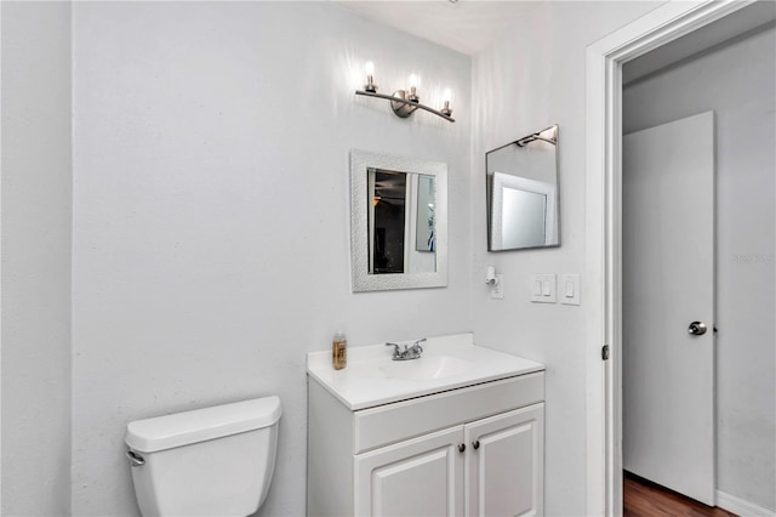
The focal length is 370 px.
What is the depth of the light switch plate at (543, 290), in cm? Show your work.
Opposite edges: (544, 273), (544, 303)
Real size ≈ 12.8 cm
Size in pixels = 303 − 273 = 30 px
Distance = focal length × real size / size in pixels = 370 × 12.8 / 30 = 157.9 cm
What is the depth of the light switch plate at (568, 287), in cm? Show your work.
Opposite edges: (569, 273), (569, 304)
Real size ≈ 12.7 cm
Size in pixels = 304 − 273 = 31 px
Distance = focal length × real size / size in pixels = 370 × 12.7 / 31 = 151.6 cm
